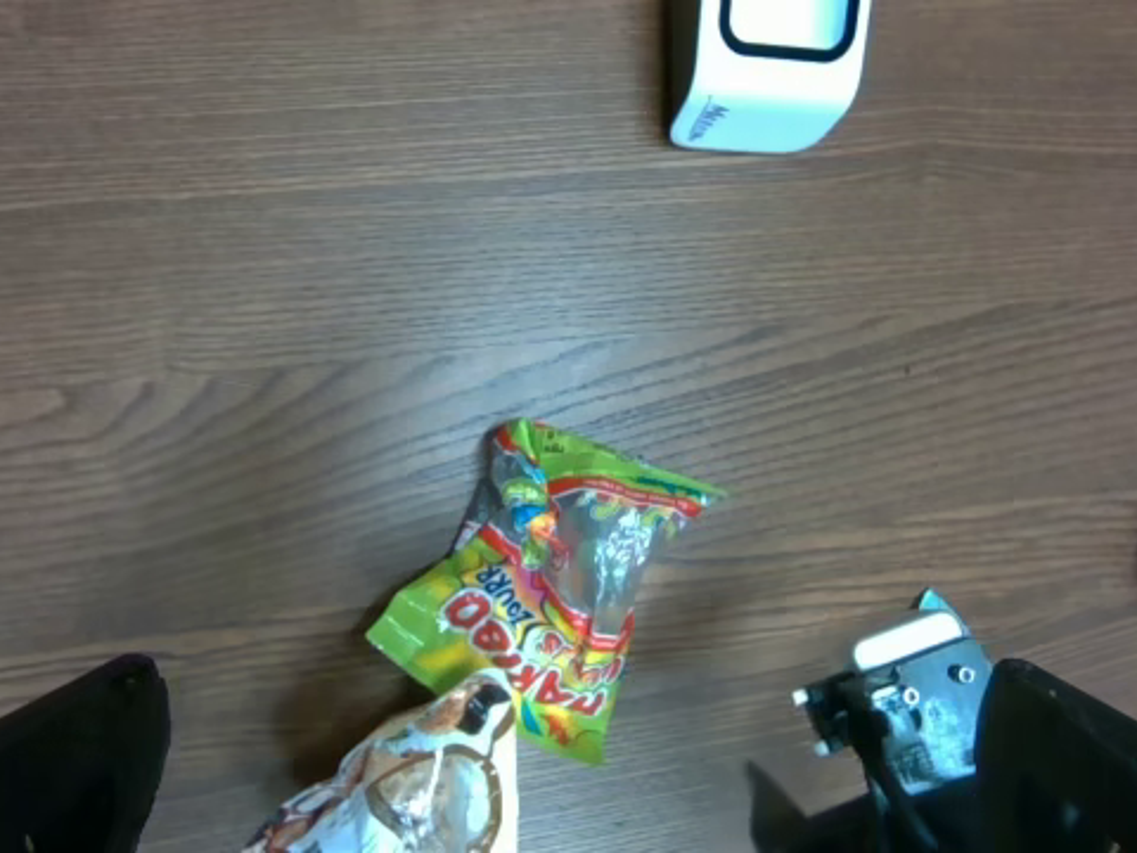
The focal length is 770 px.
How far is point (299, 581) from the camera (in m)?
0.386
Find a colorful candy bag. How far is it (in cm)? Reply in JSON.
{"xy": [519, 605], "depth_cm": 36.8}
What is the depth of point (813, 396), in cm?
44.6
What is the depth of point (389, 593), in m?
0.395
